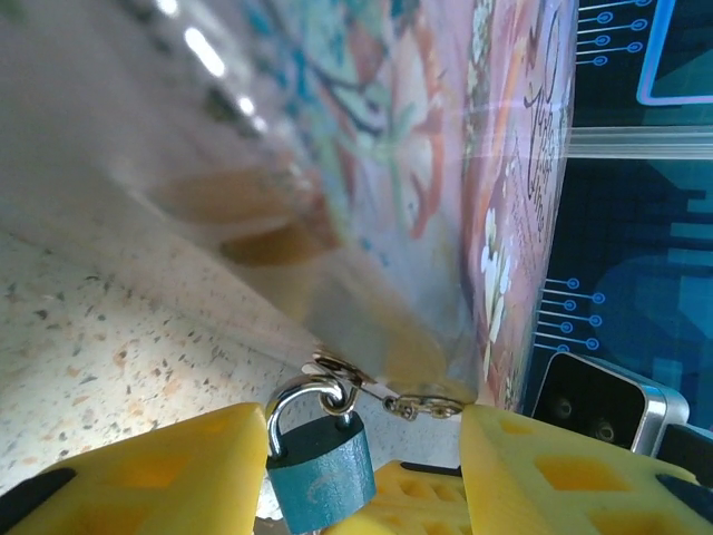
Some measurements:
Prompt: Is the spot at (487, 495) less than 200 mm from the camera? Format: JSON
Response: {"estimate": true}

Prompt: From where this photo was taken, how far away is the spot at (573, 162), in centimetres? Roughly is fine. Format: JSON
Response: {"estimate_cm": 78}

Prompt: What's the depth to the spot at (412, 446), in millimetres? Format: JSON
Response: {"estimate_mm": 339}

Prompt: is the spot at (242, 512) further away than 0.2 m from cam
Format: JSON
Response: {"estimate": false}

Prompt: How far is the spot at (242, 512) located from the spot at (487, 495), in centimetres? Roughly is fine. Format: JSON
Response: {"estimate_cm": 4}

